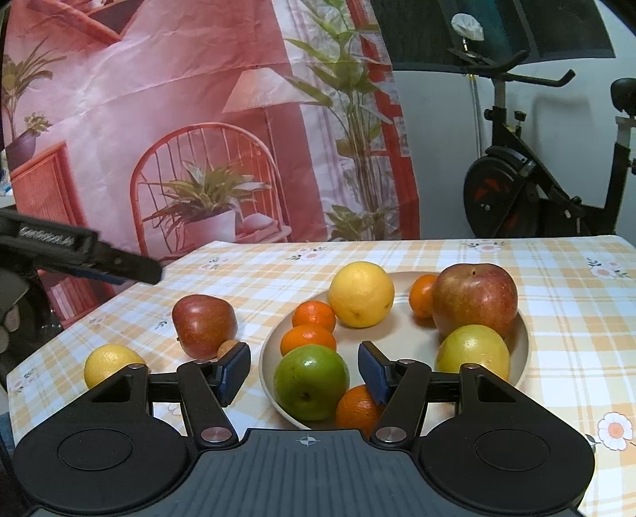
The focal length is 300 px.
Query: For this image, determine the depth of the big yellow citrus at (x=362, y=294).
Result: 8.8 inches
Query: Can you tell me whether the point at (x=70, y=285) or the large red apple at (x=475, y=301) is closer to the camera?
Result: the large red apple at (x=475, y=301)
Query: Is the beige plate at (x=520, y=342) more than 10 inches from where the picture was taken? True or false?
Result: false
Query: depth of the green apple at (x=311, y=382)
Result: 6.0 inches
